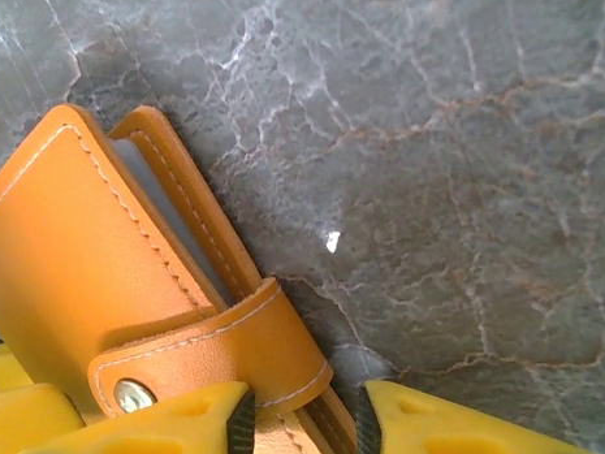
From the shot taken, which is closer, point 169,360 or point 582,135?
point 582,135

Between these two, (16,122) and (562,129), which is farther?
(16,122)

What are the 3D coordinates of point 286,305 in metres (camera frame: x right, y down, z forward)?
(-0.003, 0.014, 0.094)

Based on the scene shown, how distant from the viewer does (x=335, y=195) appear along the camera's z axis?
8.5cm

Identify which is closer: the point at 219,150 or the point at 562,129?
the point at 562,129

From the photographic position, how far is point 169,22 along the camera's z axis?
8.8 cm

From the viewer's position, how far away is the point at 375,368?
0.315 feet

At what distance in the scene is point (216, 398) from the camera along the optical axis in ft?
0.27

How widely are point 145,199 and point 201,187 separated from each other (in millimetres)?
12

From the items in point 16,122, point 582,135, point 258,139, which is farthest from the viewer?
point 16,122

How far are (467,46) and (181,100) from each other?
0.05m

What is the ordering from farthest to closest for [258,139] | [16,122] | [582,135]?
[16,122], [258,139], [582,135]

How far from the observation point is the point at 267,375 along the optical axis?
0.09 meters

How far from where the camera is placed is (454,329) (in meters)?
0.08

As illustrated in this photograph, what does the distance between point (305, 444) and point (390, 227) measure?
4.3 centimetres

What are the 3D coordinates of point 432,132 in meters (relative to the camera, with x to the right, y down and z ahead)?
(0.018, -0.013, 0.071)

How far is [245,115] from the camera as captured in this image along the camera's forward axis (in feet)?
0.29

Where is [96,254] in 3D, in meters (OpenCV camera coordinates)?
(-0.038, 0.005, 0.093)

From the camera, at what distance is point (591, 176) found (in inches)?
2.49

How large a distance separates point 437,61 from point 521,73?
0.035ft

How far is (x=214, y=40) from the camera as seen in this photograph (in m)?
0.08

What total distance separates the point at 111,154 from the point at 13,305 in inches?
1.99

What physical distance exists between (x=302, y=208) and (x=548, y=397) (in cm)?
5.0
